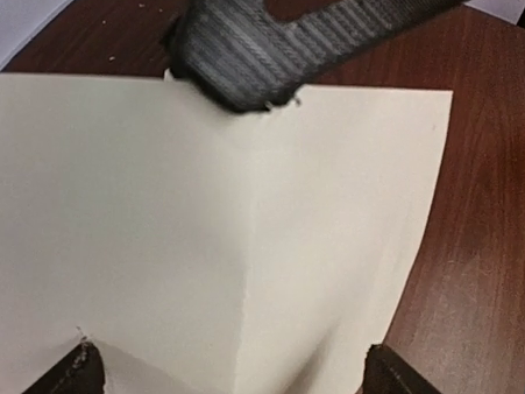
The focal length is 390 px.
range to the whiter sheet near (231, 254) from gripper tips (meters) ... 0.043
